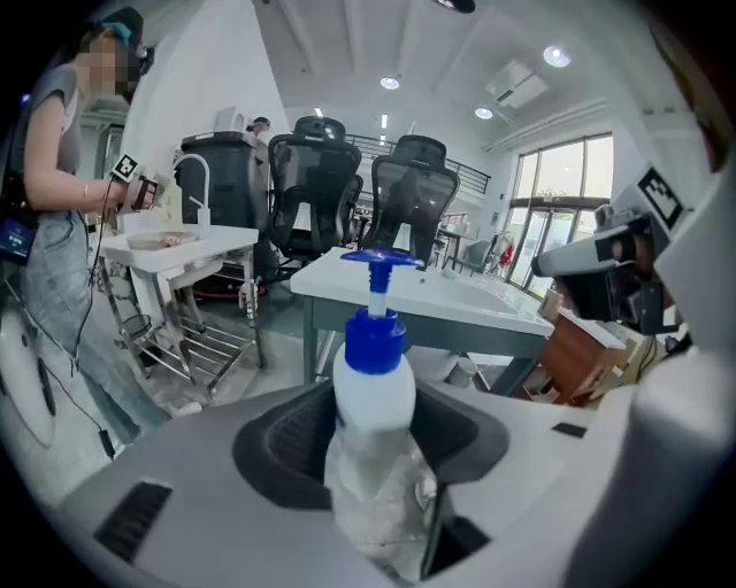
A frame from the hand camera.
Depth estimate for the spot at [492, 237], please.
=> Approximately 448.3 centimeters.
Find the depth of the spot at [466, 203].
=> Approximately 503.3 centimeters.
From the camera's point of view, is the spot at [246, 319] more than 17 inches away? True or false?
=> True.
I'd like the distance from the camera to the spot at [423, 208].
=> Approximately 95.7 centimeters.
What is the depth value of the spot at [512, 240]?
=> Approximately 403.1 centimeters.
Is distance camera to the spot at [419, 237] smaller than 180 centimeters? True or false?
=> True.
